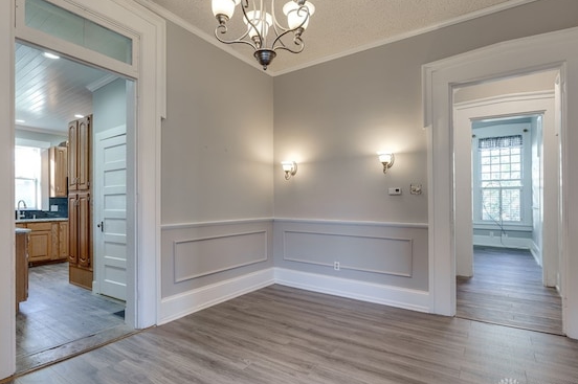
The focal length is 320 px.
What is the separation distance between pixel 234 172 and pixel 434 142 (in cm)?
235

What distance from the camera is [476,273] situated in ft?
17.9

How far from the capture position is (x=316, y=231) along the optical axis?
437 centimetres

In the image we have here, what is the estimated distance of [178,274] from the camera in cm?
334

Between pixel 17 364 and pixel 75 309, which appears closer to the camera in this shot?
pixel 17 364

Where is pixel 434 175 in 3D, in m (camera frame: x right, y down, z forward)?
(1.55, -0.18, 3.51)

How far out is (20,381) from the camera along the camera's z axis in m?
2.11

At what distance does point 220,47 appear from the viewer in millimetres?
3815

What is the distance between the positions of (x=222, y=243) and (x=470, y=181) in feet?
13.2

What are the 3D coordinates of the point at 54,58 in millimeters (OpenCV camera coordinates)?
(-2631, -1506, 3452)

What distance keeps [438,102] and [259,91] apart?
2.30 meters

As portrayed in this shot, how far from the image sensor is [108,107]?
13.2 feet

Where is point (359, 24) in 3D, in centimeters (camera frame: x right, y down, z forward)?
(76, -181, 346)

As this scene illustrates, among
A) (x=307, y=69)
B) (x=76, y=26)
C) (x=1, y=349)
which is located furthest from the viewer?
(x=307, y=69)

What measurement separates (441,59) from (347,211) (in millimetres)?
2010

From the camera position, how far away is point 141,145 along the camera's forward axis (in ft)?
9.70

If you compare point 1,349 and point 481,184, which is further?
point 481,184

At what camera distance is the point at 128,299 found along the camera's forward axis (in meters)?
3.04

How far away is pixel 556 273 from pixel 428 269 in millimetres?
2363

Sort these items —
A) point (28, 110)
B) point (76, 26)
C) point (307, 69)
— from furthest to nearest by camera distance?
1. point (28, 110)
2. point (307, 69)
3. point (76, 26)

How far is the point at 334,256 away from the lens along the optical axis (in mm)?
4221

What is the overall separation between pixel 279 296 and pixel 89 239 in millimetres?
2692
